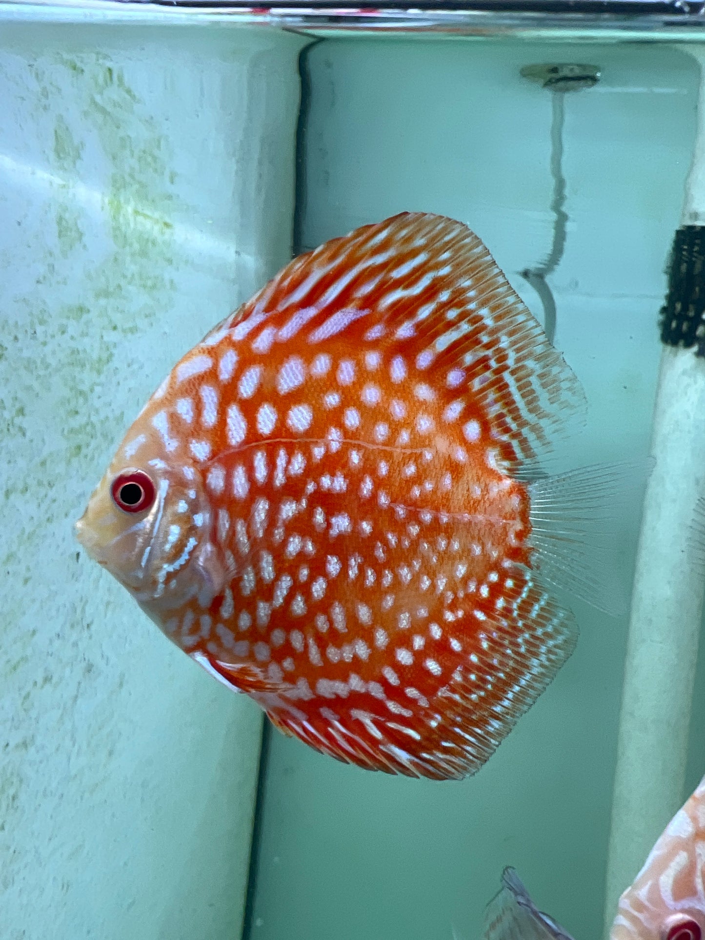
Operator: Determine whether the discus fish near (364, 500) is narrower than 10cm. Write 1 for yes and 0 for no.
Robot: 0
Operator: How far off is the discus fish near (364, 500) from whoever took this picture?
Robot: 12.0in
